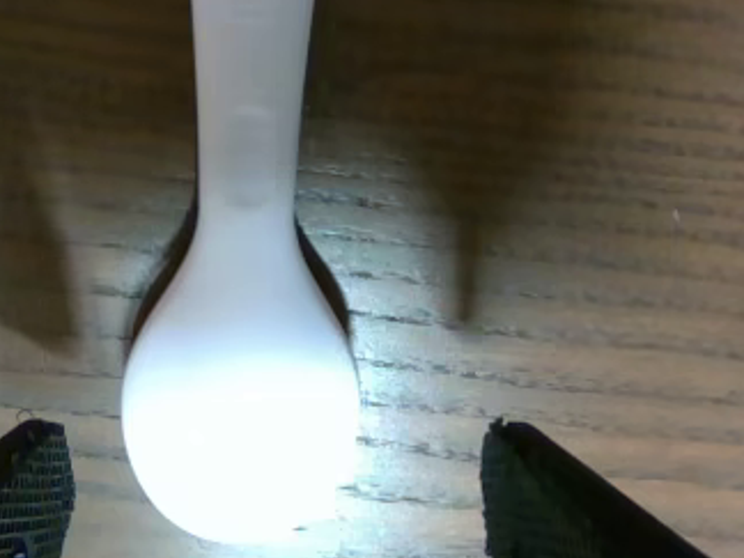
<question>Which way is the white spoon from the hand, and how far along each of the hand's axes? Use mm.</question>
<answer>left 3; up 10; forward 5</answer>
